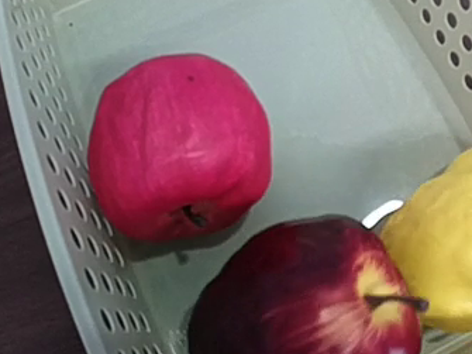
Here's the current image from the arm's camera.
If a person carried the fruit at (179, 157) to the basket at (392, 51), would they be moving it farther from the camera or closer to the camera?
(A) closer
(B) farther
B
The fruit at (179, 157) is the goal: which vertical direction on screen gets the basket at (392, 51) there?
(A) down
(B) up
A
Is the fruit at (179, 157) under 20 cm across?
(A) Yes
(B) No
A
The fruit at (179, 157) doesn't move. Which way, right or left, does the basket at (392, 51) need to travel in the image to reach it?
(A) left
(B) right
A
